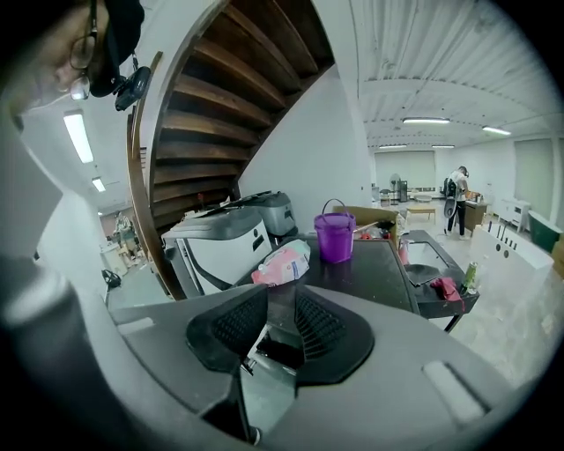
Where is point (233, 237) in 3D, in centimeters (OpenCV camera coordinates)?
(-24.6, 8.8, 64.6)

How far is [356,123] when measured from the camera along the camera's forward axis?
1.24 meters

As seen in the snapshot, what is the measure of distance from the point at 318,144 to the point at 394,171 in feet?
18.10

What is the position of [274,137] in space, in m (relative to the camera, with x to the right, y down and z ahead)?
(-0.100, -1.018, 1.492)

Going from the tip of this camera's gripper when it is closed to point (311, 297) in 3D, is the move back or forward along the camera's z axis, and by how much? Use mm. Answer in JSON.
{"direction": "back", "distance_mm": 20}

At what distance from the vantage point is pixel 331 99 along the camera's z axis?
1.09m

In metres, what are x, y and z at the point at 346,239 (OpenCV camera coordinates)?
(0.242, 0.072, 0.469)

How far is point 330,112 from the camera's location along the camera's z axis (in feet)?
3.77

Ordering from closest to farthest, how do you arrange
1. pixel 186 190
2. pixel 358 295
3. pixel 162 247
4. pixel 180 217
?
pixel 358 295, pixel 162 247, pixel 186 190, pixel 180 217

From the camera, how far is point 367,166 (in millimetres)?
1653

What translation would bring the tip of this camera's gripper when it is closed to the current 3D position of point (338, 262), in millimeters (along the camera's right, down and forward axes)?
(232, 116, 388)

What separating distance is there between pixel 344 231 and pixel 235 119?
1.39m

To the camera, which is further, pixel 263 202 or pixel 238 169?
pixel 238 169

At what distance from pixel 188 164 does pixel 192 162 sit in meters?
0.05

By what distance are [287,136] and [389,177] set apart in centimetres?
563.2

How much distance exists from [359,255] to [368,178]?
1.77 m

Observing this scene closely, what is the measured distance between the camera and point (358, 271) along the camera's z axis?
0.42 m

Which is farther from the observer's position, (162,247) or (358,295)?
(162,247)

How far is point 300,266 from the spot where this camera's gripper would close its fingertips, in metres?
0.37

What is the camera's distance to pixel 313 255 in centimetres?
57.9

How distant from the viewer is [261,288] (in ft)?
0.33

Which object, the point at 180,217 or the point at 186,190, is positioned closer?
the point at 186,190

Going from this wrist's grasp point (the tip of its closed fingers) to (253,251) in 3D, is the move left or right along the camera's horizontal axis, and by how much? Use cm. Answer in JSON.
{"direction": "left", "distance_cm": 16.3}

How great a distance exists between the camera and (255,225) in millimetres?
824

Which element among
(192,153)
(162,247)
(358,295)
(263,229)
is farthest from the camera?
(162,247)

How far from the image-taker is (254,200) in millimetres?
1277

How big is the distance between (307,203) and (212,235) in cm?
123.1
